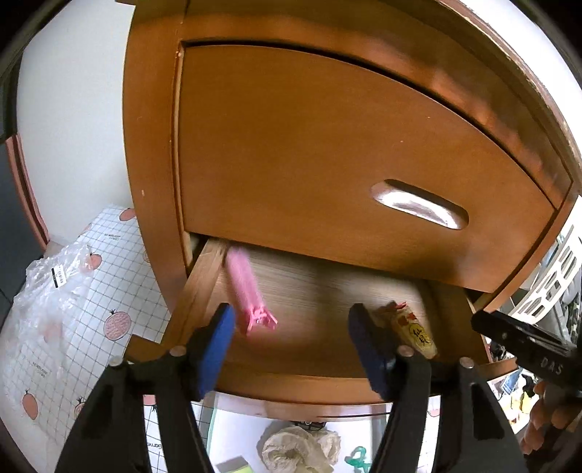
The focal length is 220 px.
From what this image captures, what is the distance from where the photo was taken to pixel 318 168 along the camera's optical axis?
5.28 inches

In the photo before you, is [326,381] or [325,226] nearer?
[326,381]

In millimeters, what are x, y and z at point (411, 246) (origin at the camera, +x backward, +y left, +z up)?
(-168, -103, 3)

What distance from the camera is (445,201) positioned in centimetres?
13.8

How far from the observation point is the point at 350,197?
0.480 ft

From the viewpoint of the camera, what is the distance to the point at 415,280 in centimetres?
34.0

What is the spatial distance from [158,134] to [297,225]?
12.1 centimetres

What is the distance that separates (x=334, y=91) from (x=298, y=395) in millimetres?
173

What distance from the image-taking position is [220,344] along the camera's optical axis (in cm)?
9.2

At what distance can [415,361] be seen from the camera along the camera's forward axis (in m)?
0.066

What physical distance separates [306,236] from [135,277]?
457 millimetres

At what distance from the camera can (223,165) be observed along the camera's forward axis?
0.137 meters

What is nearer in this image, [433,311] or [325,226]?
[325,226]

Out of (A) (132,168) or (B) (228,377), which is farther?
(A) (132,168)

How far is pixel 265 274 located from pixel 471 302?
11.89 inches

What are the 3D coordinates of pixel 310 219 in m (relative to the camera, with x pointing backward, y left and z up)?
(-0.161, -0.015, 0.022)

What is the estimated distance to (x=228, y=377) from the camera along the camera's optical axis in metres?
0.108

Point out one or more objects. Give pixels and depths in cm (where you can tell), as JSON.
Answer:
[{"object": "white wall", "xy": [72, 109]}, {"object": "clear plastic bag", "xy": [47, 291]}, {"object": "brown wooden cabinet", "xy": [327, 127], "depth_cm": 11.5}, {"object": "gridded floor mat", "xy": [119, 291], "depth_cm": 38.8}, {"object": "recessed handle", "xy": [418, 205], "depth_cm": 14.4}]
